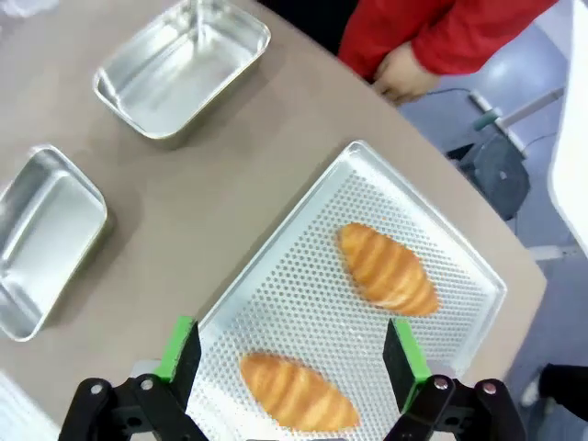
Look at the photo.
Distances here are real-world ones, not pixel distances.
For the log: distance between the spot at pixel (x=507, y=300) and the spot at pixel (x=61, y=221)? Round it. Roughly 60 cm.
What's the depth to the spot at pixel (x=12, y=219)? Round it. Roughly 28 cm.
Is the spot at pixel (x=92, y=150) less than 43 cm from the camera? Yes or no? Yes.
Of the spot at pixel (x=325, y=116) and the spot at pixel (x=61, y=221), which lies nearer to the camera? The spot at pixel (x=61, y=221).
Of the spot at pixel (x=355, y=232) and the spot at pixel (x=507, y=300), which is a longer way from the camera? The spot at pixel (x=507, y=300).
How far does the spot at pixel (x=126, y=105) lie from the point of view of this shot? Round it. Roughly 34 cm.
